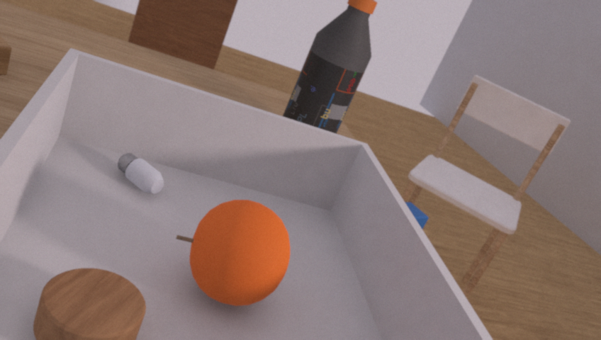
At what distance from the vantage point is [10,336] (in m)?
0.265

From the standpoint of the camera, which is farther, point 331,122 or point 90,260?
point 331,122

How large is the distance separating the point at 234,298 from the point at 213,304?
0.026m

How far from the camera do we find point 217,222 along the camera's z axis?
0.323 meters

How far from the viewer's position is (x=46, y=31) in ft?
2.181

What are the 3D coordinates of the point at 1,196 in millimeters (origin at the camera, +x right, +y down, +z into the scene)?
(-150, 13, 279)

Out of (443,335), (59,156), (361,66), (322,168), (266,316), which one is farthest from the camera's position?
(361,66)

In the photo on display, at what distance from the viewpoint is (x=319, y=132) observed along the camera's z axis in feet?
1.595

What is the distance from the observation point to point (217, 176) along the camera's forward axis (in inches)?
19.28

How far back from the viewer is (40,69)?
1.842ft

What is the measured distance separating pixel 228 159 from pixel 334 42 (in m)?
0.194

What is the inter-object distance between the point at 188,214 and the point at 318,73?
253 mm

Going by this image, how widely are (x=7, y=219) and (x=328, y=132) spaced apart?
266 mm

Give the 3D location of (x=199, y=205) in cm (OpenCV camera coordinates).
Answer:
(-8.0, 2.8, 44.1)

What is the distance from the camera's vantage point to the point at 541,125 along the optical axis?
2.271 m

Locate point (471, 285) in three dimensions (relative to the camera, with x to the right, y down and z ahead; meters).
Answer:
(0.654, 0.443, 2.128)

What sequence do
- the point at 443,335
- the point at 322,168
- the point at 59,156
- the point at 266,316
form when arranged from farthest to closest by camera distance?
1. the point at 322,168
2. the point at 59,156
3. the point at 266,316
4. the point at 443,335

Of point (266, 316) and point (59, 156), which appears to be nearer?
point (266, 316)

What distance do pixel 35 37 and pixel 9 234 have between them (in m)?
0.384

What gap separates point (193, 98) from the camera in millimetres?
454

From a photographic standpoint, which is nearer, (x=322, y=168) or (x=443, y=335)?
(x=443, y=335)

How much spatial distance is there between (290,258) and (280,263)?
0.100 meters

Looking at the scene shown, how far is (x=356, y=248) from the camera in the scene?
1.480ft
